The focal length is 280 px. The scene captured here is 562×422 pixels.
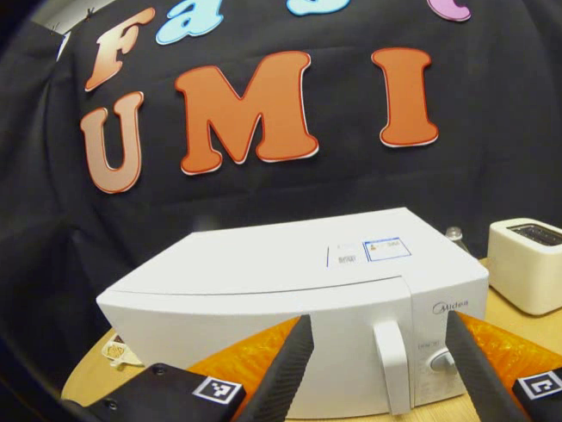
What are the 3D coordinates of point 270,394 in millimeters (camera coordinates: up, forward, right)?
(-75, 81, -11)

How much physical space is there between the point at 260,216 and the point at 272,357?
60.0 cm

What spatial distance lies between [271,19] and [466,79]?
54.9cm

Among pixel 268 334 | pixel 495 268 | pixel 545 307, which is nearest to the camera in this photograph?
pixel 268 334

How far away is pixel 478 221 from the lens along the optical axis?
60.3cm

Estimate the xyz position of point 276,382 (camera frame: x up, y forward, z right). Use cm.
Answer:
(-7.5, 8.8, -0.8)

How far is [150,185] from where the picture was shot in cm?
73.6

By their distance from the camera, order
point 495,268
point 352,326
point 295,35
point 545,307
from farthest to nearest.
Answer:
point 295,35, point 495,268, point 545,307, point 352,326

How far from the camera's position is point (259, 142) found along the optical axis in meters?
0.641

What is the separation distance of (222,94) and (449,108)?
22.21 inches

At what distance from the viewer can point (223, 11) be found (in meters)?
0.579

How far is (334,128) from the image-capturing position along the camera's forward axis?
0.598m

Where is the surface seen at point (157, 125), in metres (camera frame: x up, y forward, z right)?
(0.249, 0.674, -0.357)

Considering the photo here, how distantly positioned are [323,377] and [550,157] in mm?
785

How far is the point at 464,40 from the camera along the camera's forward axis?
0.475 m

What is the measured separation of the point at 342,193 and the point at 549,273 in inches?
19.15

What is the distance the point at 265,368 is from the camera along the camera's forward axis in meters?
0.096

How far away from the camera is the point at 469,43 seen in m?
0.474

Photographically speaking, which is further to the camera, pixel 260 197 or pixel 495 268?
pixel 260 197

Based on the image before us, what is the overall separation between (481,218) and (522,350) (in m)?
0.697

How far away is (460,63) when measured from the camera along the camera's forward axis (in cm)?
49.5

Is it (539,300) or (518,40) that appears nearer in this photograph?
(539,300)

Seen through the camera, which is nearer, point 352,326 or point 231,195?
point 352,326
